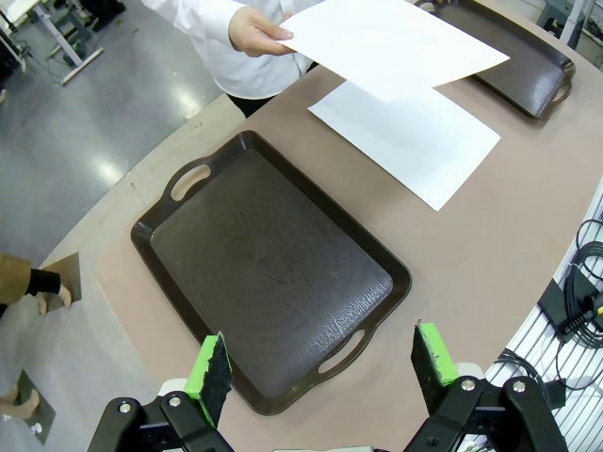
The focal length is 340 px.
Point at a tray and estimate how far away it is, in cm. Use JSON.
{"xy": [258, 259], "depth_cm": 52.0}
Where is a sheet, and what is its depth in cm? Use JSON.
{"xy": [419, 137], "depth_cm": 56.3}
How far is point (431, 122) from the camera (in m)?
0.570
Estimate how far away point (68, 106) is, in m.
2.139
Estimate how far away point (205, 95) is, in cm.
188.4
